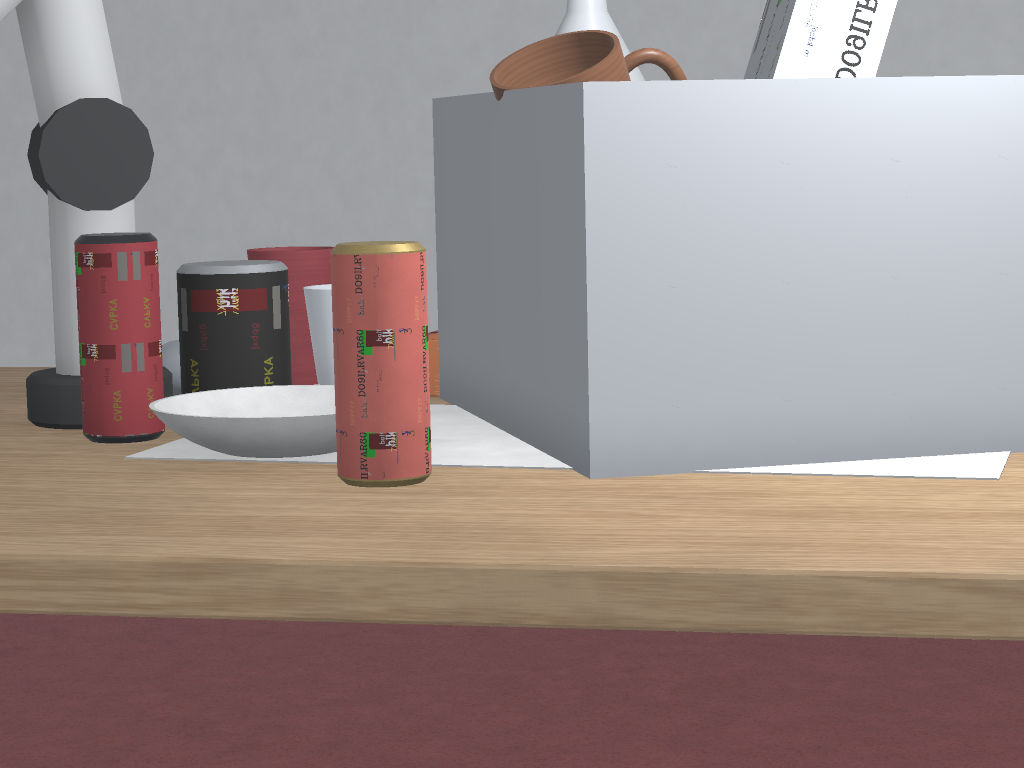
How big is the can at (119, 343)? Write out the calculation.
True size ≈ 13.4 cm
Opposite edges: (115, 233), (124, 442)
Size in the image = √((124 - 115)² + (442 - 233)²) = 209 px
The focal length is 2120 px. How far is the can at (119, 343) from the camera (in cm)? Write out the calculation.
Depth = focal length · true size / size in the image = 2120 · 13.4 / 209 = 135.9 cm
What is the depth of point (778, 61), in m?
1.249
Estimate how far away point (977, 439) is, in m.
1.241
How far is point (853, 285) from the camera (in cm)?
121.2
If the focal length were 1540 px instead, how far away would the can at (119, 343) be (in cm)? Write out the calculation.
Depth = focal length · true size / size in the image = 1540 · 13.4 / 209 = 98.7 cm
